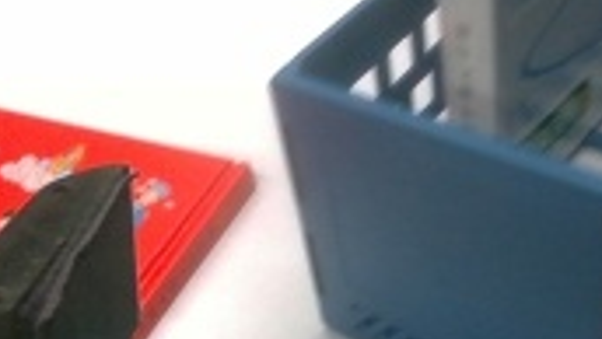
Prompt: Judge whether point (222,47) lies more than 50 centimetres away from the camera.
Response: No

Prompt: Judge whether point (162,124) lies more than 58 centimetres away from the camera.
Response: No

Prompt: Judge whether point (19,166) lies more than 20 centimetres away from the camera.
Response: Yes

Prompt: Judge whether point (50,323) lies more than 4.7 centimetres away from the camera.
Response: Yes

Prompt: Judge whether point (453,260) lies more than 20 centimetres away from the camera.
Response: No

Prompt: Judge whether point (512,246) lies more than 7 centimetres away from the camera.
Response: Yes

